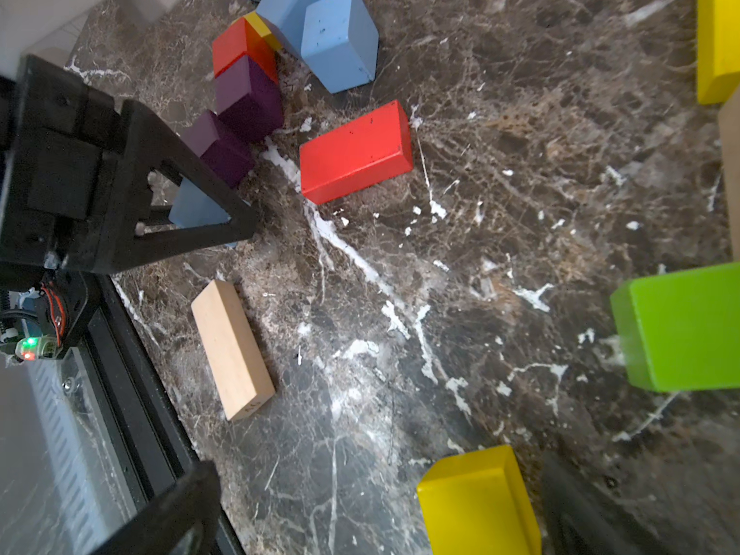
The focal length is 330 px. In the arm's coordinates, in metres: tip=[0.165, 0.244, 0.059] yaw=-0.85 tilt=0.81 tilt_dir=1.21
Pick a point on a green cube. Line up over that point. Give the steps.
Green cube: pixel (707, 323)
Spot straight below the gripper: (432, 443)
Error right in the image ~ 0.085 m
Error up in the image ~ 0.040 m
Image right, in the arm's axes = (cos(yaw), sin(yaw)) = (cos(-0.85), sin(-0.85)) = (0.660, -0.751)
Image up, in the arm's axes = (-sin(yaw), cos(yaw)) = (0.751, 0.660)
Move = error right * image right + error up * image up = 0.085 * (0.660, -0.751) + 0.040 * (0.751, 0.660) = (0.086, -0.037) m
New position = tip + move = (0.165, 0.244) + (0.086, -0.037) = (0.251, 0.207) m
Distance to move = sqrt(0.086**2 + (-0.037)**2) = 0.094 m
Lined up before the move (within 0.02 m)? 0.094 >= 0.02, so no
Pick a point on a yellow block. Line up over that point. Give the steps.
Yellow block: pixel (479, 516)
Spot straight below the gripper: (432, 443)
Error right in the image ~ 0.023 m
Error up in the image ~ -0.013 m
Image right, in the arm's axes = (cos(yaw), sin(yaw)) = (cos(-0.85), sin(-0.85)) = (0.660, -0.751)
Image up, in the arm's axes = (-sin(yaw), cos(yaw)) = (0.751, 0.660)
Move = error right * image right + error up * image up = 0.023 * (0.660, -0.751) + (-0.013) * (0.751, 0.660) = (0.005, -0.026) m
New position = tip + move = (0.165, 0.244) + (0.005, -0.026) = (0.170, 0.218) m
Distance to move = sqrt(0.005**2 + (-0.026)**2) = 0.026 m
Lined up before the move (within 0.02 m)? 0.026 >= 0.02, so no
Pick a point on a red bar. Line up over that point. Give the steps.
Red bar: pixel (353, 151)
Spot straight below the gripper: (432, 443)
Error right in the image ~ -0.032 m
Error up in the image ~ 0.128 m
Image right, in the arm's axes = (cos(yaw), sin(yaw)) = (cos(-0.85), sin(-0.85)) = (0.660, -0.751)
Image up, in the arm's axes = (-sin(yaw), cos(yaw)) = (0.751, 0.660)
Move = error right * image right + error up * image up = -0.032 * (0.660, -0.751) + 0.128 * (0.751, 0.660) = (0.075, 0.109) m
New position = tip + move = (0.165, 0.244) + (0.075, 0.109) = (0.240, 0.353) m
Distance to move = sqrt(0.075**2 + 0.109**2) = 0.132 m
Lined up before the move (within 0.02 m)? 0.132 >= 0.02, so no
